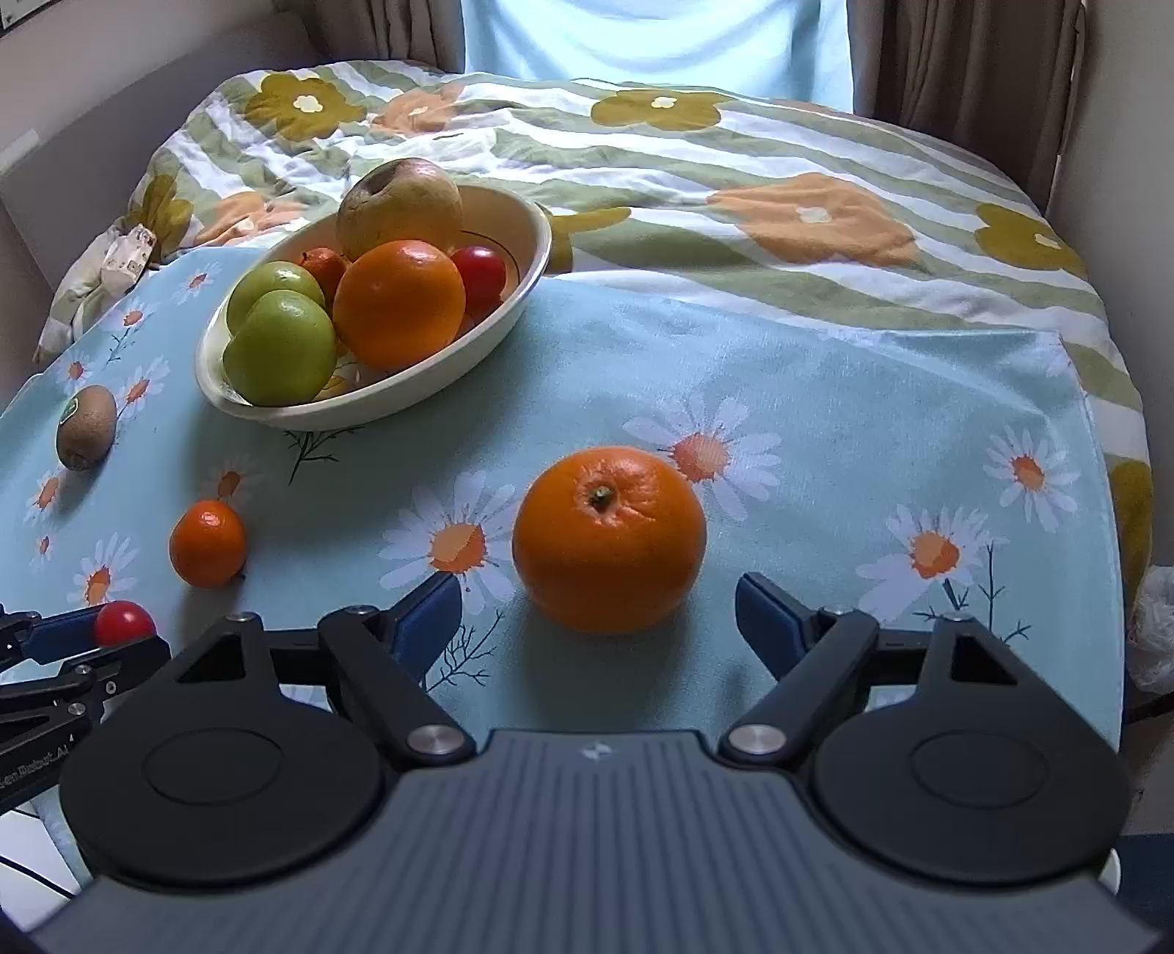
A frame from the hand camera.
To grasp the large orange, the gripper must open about 5.4 centimetres.
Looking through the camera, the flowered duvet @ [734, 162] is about 74.8 centimetres away.
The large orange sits 14.0 centimetres from the camera.
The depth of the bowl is 27.6 centimetres.
